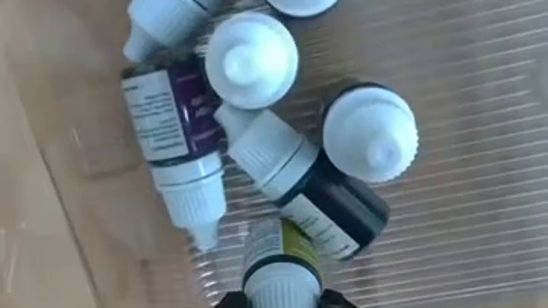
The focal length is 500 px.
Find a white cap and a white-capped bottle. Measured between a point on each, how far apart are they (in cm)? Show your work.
White cap: at (251, 53), depth ≈ 9.4 cm
White-capped bottle: at (369, 117), depth ≈ 10.0 cm
Offset across the image ≈ 2.6 cm
Depth offset = 10.0 − 9.4 = 0.6 cm
Total distance = √(offset across the image² + depth offset²) = √(2.6² + 0.6²) = 2.7 cm
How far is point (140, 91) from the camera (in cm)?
11.1
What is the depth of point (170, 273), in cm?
15.2
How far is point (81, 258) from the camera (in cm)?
15.3
